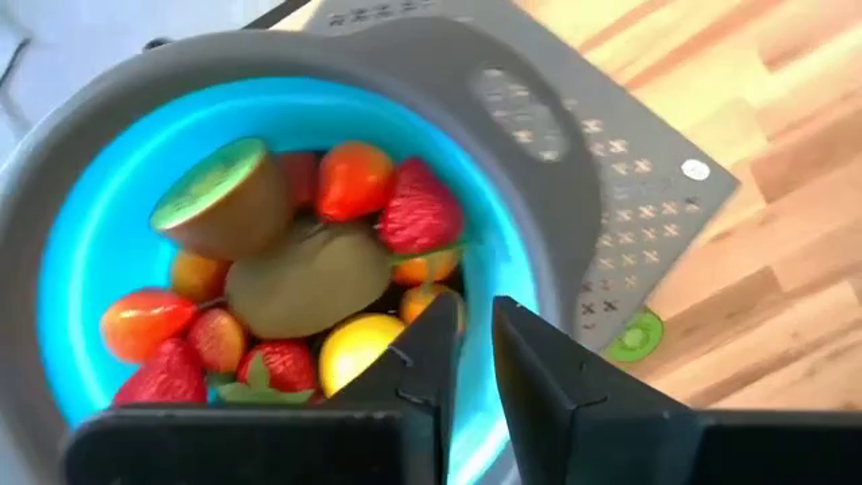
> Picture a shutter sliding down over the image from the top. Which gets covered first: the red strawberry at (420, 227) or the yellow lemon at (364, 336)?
The red strawberry
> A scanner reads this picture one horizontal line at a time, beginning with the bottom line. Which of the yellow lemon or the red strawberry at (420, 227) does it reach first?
The yellow lemon
